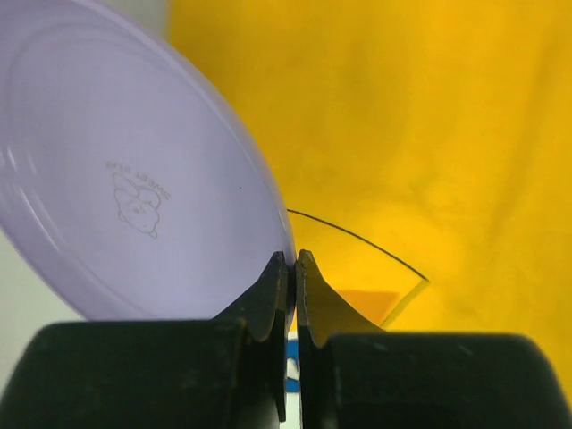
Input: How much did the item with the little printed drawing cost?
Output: The photo doesn't show a price, so I can't tell what it cost.
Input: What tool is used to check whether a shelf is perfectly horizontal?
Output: A spirit level
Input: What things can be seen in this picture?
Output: Lavender plate, black gripper jaws, yellow surface, bits of orange and blue
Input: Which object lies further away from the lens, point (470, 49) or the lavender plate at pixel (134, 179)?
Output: point (470, 49)
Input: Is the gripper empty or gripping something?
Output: The gripper is gripping the rim of a pale purple plate.
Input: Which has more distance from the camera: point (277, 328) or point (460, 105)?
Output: point (460, 105)
